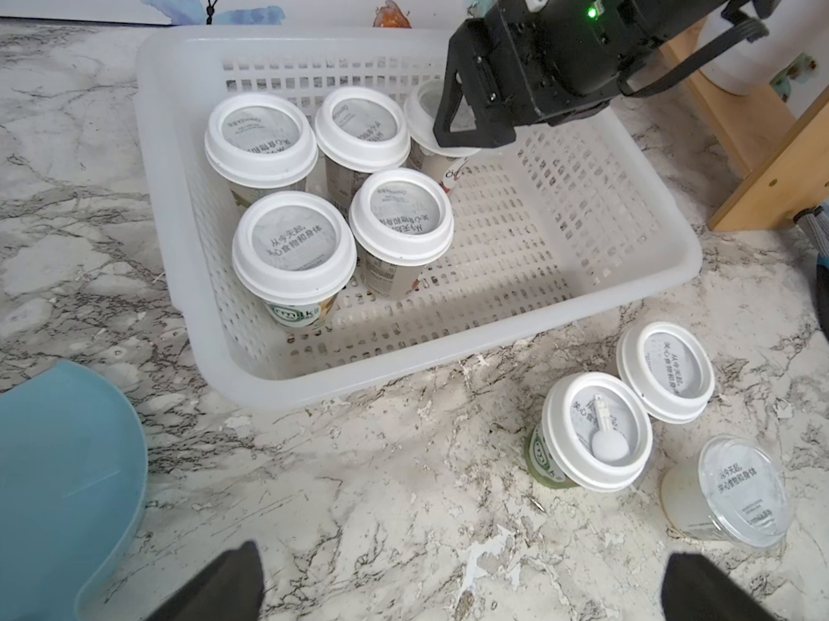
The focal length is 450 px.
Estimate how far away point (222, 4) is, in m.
0.466
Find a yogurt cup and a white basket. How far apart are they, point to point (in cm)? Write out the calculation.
Yogurt cup: at (292, 240), depth ≈ 26.2 cm
White basket: at (576, 237), depth ≈ 40.9 cm
Difference in the image plane ≈ 20.6 cm
Depth difference = 40.9 - 26.2 = 14.7 cm
Straight-line distance = sqrt(difference in the image plane^2 + depth difference^2) = sqrt(20.6^2 + 14.7^2) = 25.3 cm
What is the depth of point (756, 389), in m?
0.434
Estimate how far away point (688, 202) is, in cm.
54.6
